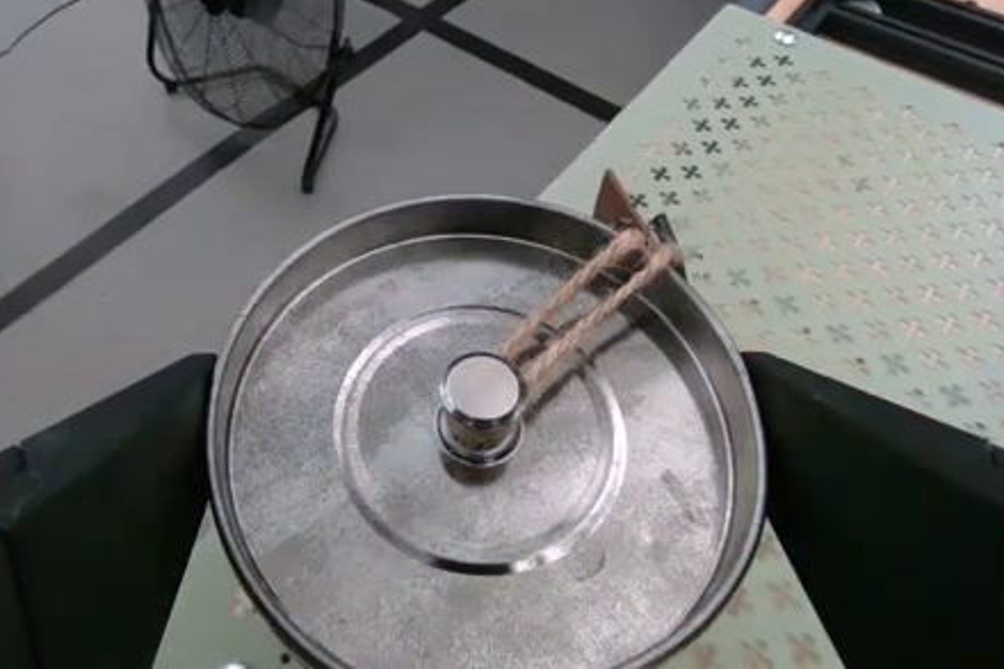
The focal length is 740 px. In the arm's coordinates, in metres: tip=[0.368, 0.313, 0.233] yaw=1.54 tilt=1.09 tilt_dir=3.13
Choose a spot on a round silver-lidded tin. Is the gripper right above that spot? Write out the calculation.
Round silver-lidded tin: pixel (551, 555)
Going straight down, the gripper lands at: (485, 394)
Gap right in the picture ≈ 0.006 m
Gap up in the picture ≈ -0.025 m
Picture right, in the arm's axes = (cos(yaw), sin(yaw)) = (cos(1.54), sin(1.54)) = (0.031, 1.000)
Picture up, in the arm's axes = (-sin(yaw), cos(yaw)) = (-1.000, 0.031)
Move = gap right × picture right + gap up × picture up = 0.006 × (0.031, 1.000) + (-0.025) × (-1.000, 0.031) = (0.025, 0.005) m
New position = tip + move = (0.368, 0.313) + (0.025, 0.005) = (0.393, 0.318) m
Distance to move = √(0.025² + 0.005²) = 0.025 m
Lined up (within 0.02 m)? 0.025 ≥ 0.02, so no
